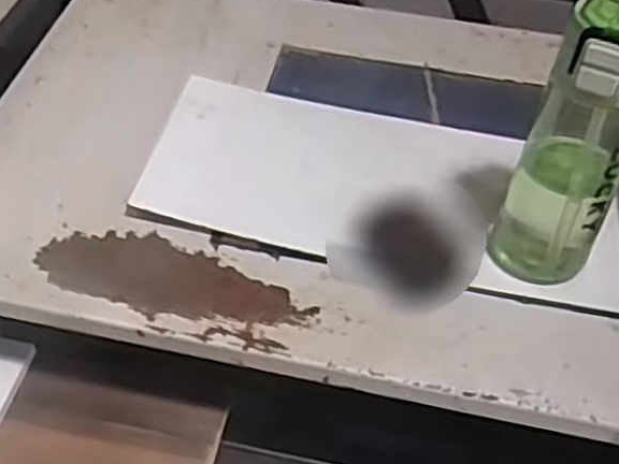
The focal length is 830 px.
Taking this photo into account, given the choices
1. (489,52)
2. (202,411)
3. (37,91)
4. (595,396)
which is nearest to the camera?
(595,396)

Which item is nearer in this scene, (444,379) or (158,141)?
(444,379)

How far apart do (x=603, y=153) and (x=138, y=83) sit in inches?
16.60

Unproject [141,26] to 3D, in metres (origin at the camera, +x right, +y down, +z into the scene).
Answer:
(-0.176, -0.213, 0.860)

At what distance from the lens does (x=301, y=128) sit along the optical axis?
77.5cm

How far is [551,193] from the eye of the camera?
635 mm

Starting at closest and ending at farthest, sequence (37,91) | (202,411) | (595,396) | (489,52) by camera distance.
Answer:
1. (595,396)
2. (202,411)
3. (37,91)
4. (489,52)

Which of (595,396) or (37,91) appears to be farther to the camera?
(37,91)

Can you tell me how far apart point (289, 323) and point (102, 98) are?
0.31m

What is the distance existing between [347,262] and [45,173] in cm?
27.1

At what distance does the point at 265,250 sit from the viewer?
66.4cm

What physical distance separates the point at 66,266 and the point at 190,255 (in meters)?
0.10

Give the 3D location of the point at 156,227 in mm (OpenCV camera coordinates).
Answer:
(-125, -4, 670)

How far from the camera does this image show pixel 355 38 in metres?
0.89

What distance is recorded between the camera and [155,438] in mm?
664

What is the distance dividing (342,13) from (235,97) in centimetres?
20.0

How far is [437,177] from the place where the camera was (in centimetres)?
73.8

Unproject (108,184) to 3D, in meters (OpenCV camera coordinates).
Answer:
(-0.172, -0.041, 0.699)

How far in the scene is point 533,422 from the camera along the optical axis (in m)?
0.58

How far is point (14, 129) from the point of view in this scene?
73.7cm

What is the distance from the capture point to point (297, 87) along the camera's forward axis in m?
0.82

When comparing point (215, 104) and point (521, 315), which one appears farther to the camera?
point (215, 104)

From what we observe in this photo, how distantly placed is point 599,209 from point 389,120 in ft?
0.79
